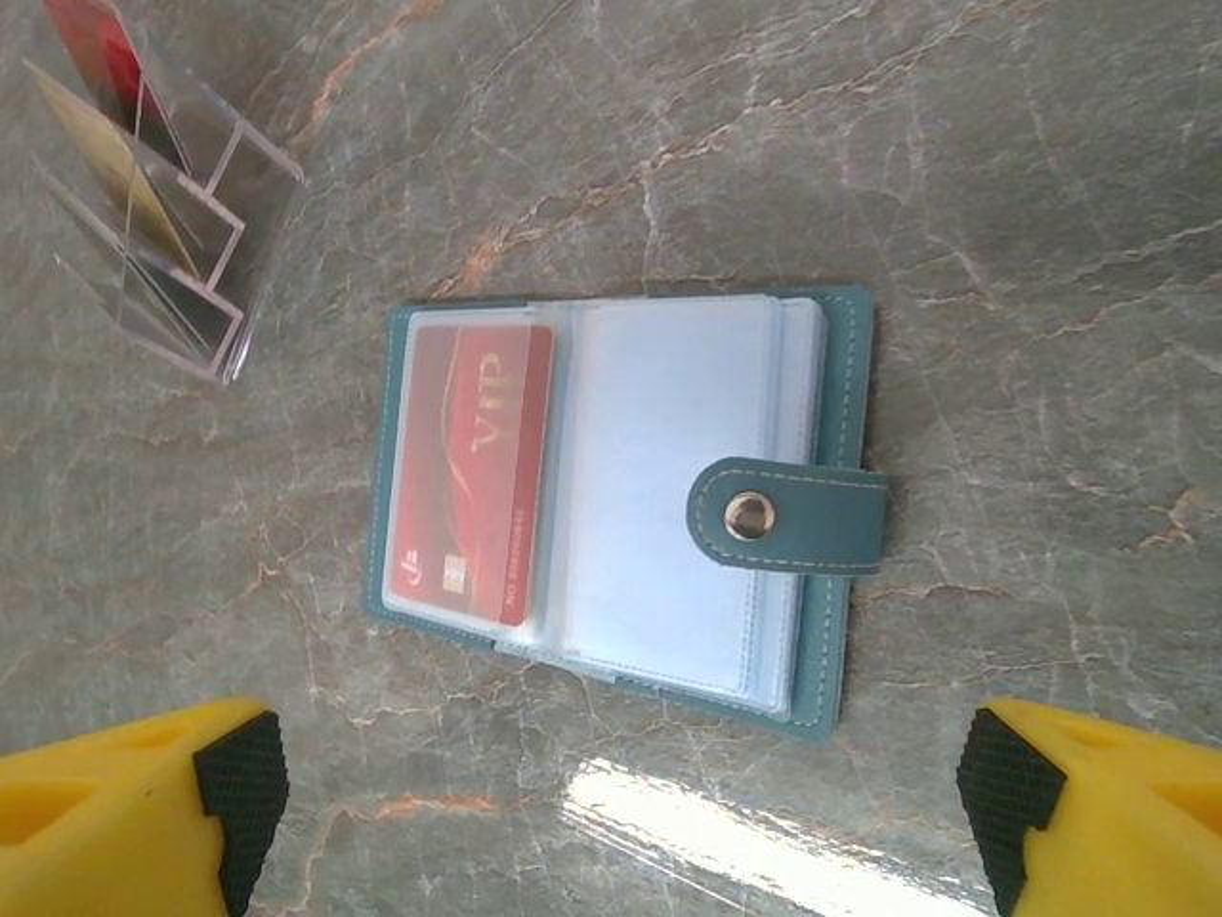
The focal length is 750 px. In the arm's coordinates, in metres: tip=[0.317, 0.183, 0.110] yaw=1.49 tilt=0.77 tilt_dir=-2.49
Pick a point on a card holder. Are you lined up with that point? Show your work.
Card holder: at (650, 480)
Going straight down, the gripper lands at: (836, 639)
Error right in the picture ≈ -0.044 m
Error up in the picture ≈ 0.037 m
Picture right, in the arm's axes = (cos(yaw), sin(yaw)) = (cos(1.49), sin(1.49)) = (0.081, 0.997)
Picture up, in the arm's axes = (-sin(yaw), cos(yaw)) = (-0.997, 0.081)
Move = error right × picture right + error up × picture up = -0.044 × (0.081, 0.997) + 0.037 × (-0.997, 0.081) = (-0.040, -0.041) m
Goal = tip + move = (0.317, 0.183) + (-0.040, -0.041) = (0.277, 0.142) m
Length of the move = √((-0.040)² + (-0.041)²) = 0.057 m
Lined up (within 0.02 m)? 0.057 ≥ 0.02, so no
